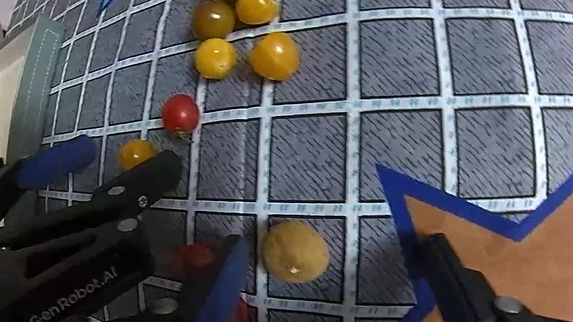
If someone blew on the brown star from the side facing away from the middle of the photo, which way would it drift in the image, left or right?
=> Left.
If I exchange the positions of the tan round fruit at <295, 251> and the brown star, which way does the tan round fruit at <295, 251> travel in this photo, right or left?
=> Right.
